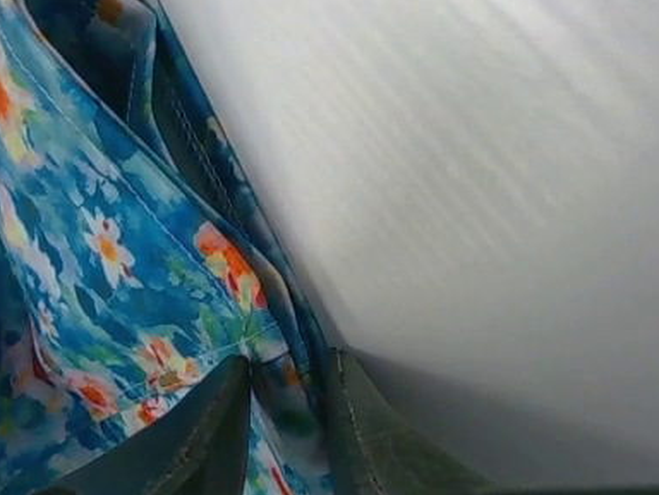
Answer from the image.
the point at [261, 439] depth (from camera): 0.156 m.
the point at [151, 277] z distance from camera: 0.164 m.
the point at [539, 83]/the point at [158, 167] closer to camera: The point at [539, 83].
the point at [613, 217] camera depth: 0.095 m.
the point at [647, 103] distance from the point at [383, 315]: 0.065 m.
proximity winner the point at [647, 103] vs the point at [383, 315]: The point at [647, 103].
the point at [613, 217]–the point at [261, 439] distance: 0.095 m.
